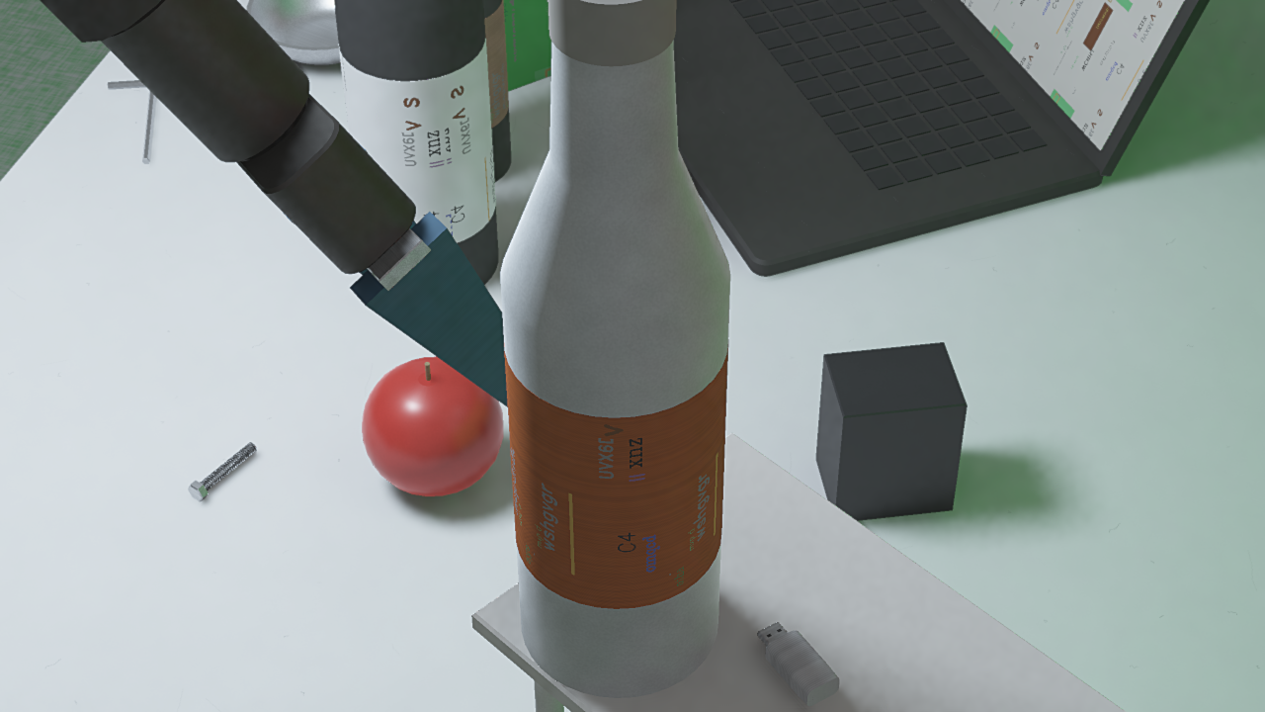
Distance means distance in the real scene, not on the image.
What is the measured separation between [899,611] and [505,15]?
0.721 m

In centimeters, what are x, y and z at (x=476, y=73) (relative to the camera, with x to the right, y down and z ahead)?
(-8.0, -14.5, 111.6)

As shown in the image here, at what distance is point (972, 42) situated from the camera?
135.9 centimetres

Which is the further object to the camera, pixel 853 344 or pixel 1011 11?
pixel 1011 11

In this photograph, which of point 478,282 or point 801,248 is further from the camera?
point 801,248

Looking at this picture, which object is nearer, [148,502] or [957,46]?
[148,502]

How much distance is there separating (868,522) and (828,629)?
0.424m

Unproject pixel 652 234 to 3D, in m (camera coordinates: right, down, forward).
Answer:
(0.005, -0.030, 0.532)

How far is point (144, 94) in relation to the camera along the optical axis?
1341 millimetres

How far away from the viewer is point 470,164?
3.759 feet

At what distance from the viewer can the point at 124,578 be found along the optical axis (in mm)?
1049

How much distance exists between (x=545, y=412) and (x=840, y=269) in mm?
669

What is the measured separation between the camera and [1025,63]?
1322 mm

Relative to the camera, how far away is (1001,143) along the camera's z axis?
128.0cm

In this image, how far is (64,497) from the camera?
108.9 centimetres

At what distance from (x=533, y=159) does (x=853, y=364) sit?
12.50 inches

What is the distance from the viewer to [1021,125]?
1.293 meters
